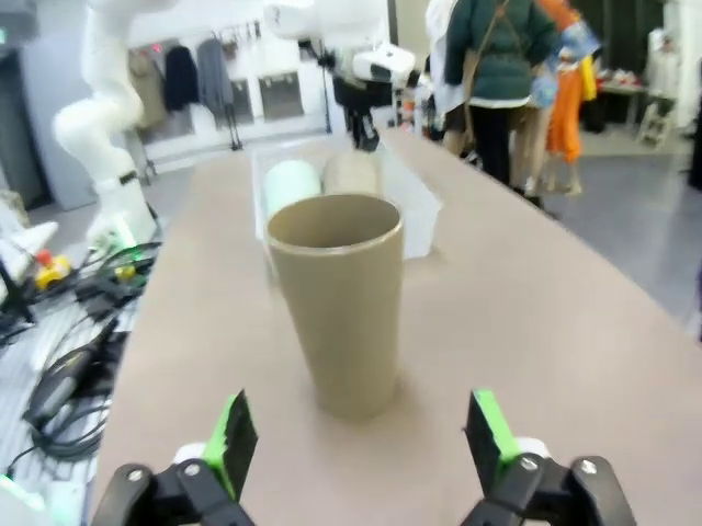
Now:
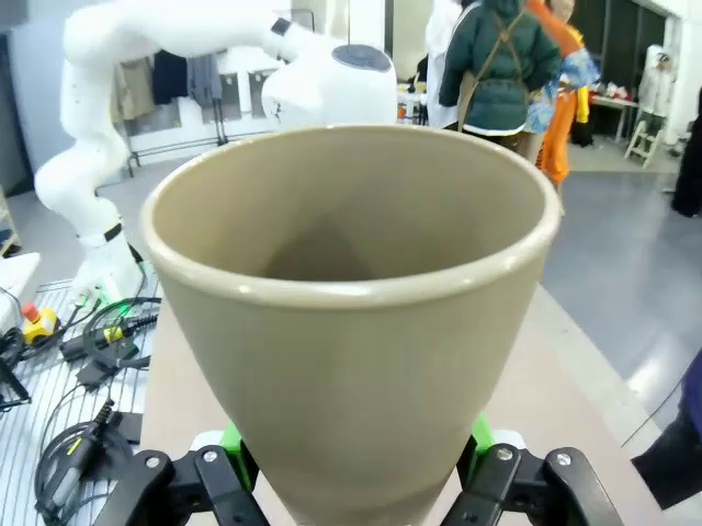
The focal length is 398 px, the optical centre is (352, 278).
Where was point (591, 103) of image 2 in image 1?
[599, 88]
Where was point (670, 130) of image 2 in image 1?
[681, 113]
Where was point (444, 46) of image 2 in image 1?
[444, 29]
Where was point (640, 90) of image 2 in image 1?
[646, 74]
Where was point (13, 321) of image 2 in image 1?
[30, 274]
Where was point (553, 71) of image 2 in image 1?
[552, 44]
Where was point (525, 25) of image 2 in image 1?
[520, 2]
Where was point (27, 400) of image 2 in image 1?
[34, 325]
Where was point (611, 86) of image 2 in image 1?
[618, 73]
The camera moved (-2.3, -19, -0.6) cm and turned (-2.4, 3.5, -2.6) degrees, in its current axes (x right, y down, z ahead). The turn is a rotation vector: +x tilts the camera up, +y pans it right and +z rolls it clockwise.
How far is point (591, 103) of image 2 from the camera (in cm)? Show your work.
Match in image 1: (599, 88)
Lens distortion: too large to triangulate
Estimated depth ~ 391.3 cm
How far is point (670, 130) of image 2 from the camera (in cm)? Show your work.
Match in image 1: (681, 113)
Lens distortion: too large to triangulate
Estimated depth ~ 402.5 cm
